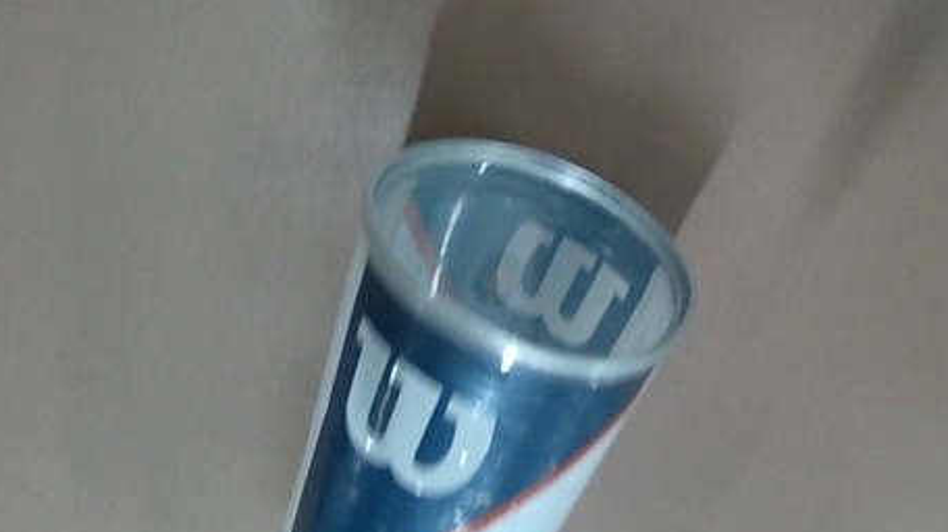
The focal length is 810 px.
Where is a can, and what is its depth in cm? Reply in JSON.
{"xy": [518, 298], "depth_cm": 22.7}
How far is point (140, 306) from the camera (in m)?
0.23
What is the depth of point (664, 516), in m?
0.29
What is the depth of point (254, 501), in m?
0.29
